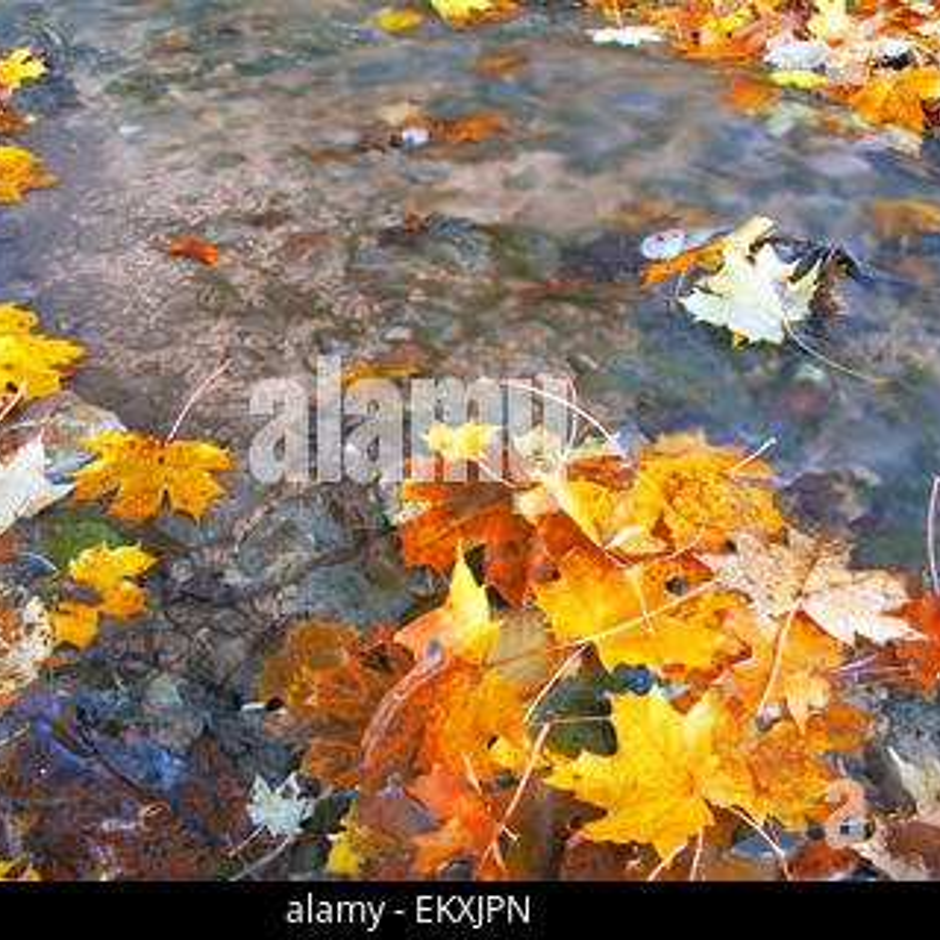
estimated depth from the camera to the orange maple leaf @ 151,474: 26.5 inches
